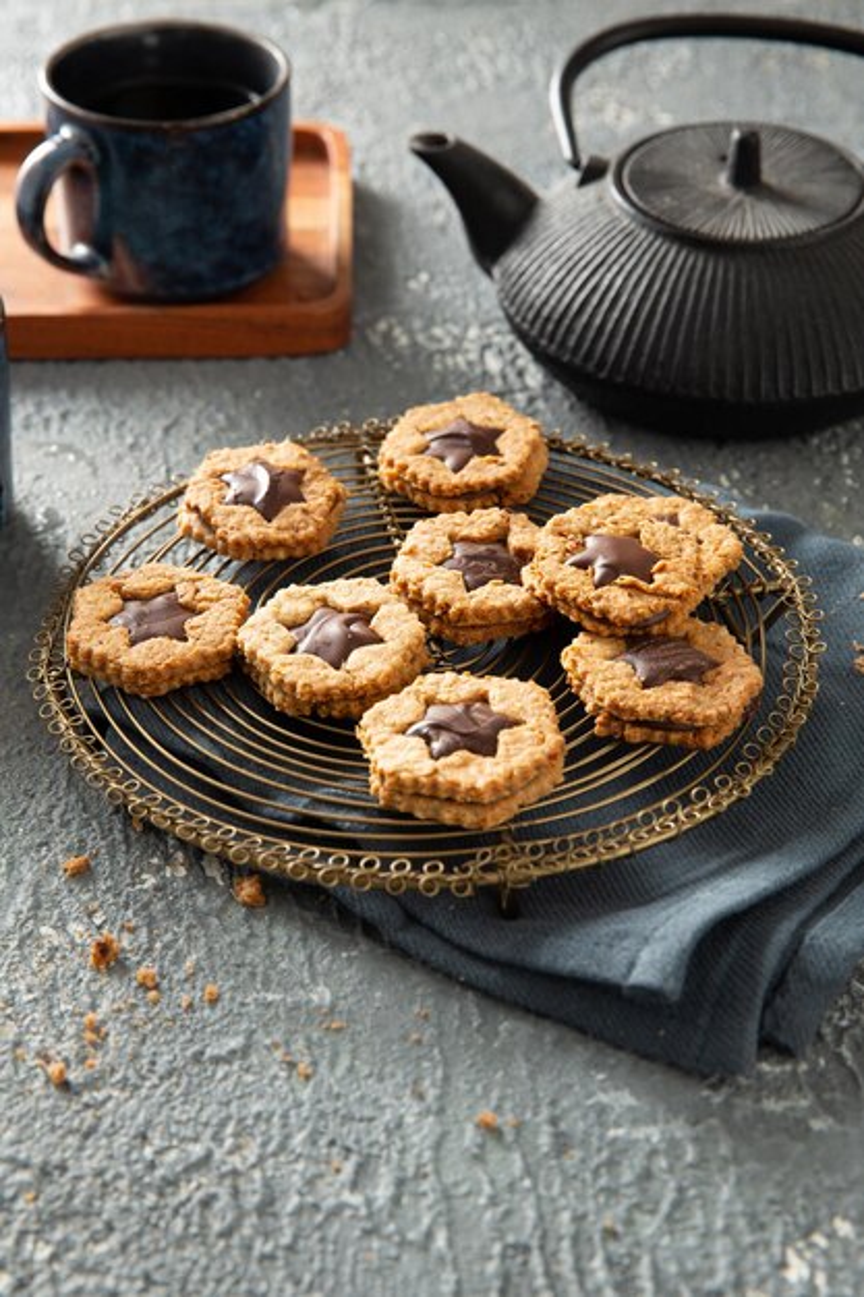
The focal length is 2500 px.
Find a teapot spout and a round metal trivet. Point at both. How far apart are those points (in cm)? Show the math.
Teapot spout: at (477, 193), depth ≈ 88.7 cm
Round metal trivet: at (324, 769), depth ≈ 71.4 cm
Offset in the image plane ≈ 20.2 cm
Depth offset = 88.7 - 71.4 = 17.3 cm
Total distance = √(offset in the image plane² + depth offset²) = √(20.2² + 17.3²) = 26.6 cm
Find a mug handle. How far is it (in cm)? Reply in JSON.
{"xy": [42, 187], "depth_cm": 87.6}
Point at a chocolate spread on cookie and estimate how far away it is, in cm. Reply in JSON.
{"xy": [461, 728], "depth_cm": 70.0}
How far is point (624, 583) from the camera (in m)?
0.74
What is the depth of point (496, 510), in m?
0.79
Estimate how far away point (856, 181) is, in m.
0.86
